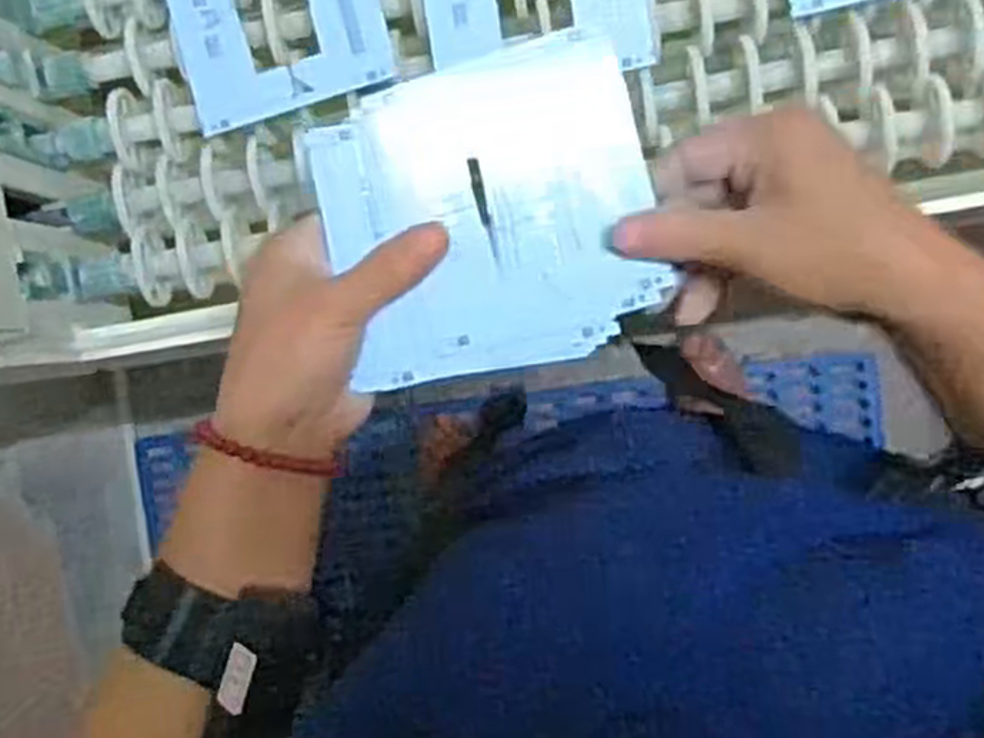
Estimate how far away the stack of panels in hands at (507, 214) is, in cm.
42.4
